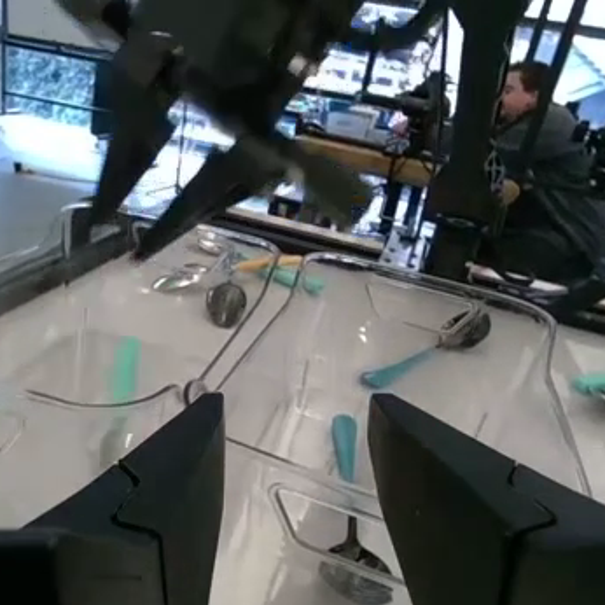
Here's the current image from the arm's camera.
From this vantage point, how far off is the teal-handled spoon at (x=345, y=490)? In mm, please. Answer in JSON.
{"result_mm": 183}

